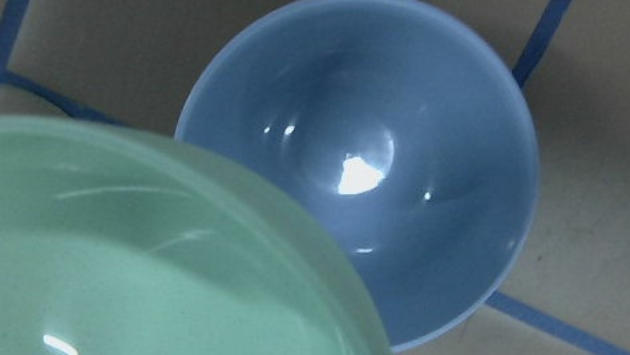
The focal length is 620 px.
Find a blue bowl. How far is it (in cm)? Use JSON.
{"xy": [359, 99], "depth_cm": 30.3}
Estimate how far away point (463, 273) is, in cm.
27.7
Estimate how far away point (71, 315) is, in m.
0.18
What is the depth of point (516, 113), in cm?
24.9
